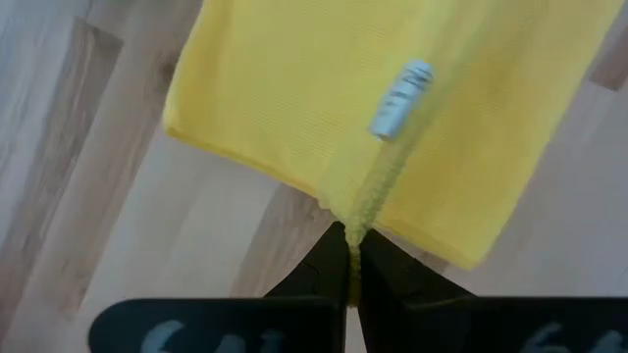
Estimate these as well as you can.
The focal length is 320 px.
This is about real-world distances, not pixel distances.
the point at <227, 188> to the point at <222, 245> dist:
36 mm
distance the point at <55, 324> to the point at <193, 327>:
266 mm
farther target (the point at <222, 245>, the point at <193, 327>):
The point at <222, 245>
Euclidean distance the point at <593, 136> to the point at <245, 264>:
201 mm
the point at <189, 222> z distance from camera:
200 mm
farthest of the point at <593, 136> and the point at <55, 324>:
The point at <55, 324>
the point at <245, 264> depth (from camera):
195 mm
